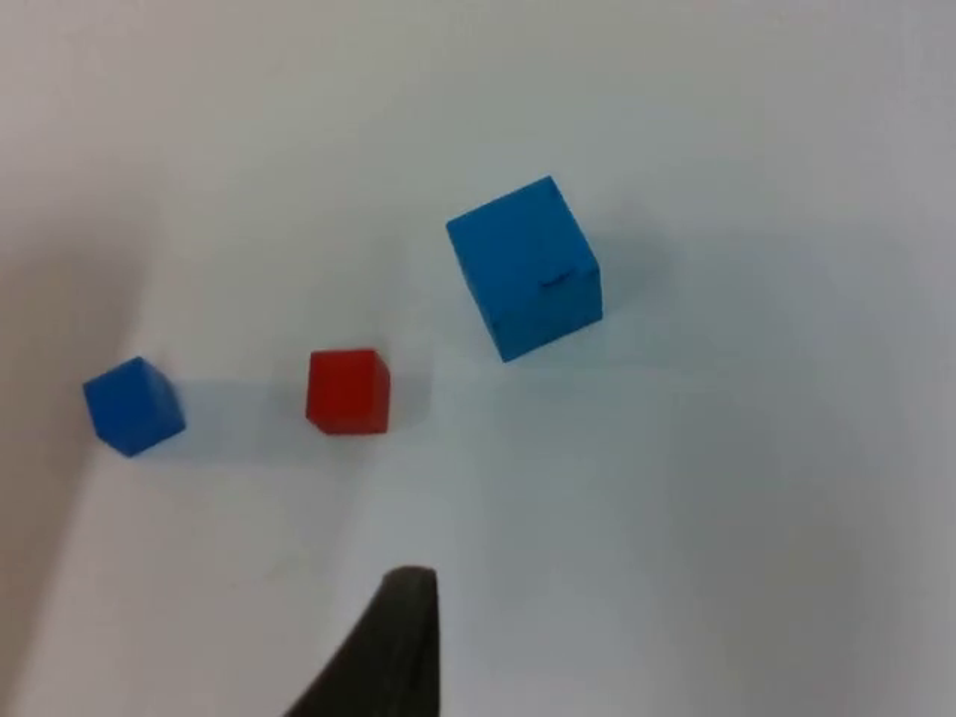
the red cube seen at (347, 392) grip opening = 3.7 cm.
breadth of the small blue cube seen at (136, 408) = 4.1 cm.
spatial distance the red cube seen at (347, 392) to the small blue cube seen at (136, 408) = 9.4 cm.
